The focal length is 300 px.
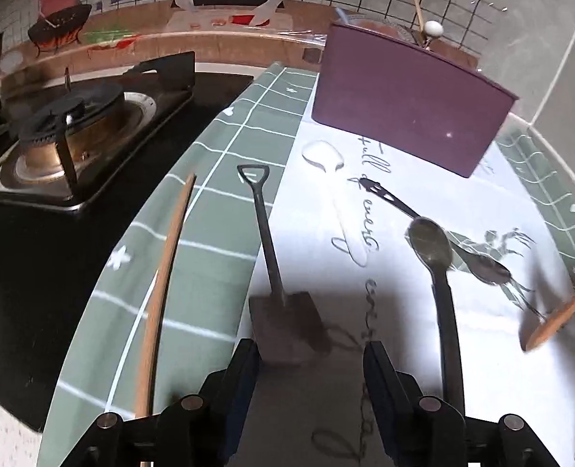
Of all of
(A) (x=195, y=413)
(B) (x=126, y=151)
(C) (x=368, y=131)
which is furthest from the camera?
(C) (x=368, y=131)

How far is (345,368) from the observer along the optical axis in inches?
4.89

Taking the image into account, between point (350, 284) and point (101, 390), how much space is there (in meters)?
0.14

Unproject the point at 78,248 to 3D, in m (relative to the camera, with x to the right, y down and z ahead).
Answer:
(-0.127, 0.005, 0.146)

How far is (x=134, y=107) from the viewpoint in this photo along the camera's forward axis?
27.0 centimetres

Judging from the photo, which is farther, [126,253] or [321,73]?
[321,73]

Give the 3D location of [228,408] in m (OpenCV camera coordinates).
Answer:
(-0.017, 0.048, 0.070)

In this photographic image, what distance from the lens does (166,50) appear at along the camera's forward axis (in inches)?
15.71

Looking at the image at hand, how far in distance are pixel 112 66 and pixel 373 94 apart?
1.571 feet

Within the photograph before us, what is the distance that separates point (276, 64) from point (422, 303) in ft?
1.29

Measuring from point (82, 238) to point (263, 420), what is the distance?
0.486 ft

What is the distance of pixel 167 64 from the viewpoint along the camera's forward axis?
25.4cm

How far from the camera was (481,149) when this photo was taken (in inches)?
9.40

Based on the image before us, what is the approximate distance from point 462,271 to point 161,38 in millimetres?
534

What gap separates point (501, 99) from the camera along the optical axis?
0.20m

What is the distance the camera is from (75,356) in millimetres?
102

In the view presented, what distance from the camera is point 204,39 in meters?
0.39

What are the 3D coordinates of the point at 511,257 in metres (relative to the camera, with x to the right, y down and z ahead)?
(0.189, 0.014, 0.197)

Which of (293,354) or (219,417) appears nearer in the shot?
(219,417)

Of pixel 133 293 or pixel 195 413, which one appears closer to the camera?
pixel 195 413

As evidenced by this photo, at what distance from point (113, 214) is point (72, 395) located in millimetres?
113

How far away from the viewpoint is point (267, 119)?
0.892ft

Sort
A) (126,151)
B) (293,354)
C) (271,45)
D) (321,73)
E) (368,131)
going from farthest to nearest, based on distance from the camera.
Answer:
(271,45)
(368,131)
(321,73)
(126,151)
(293,354)
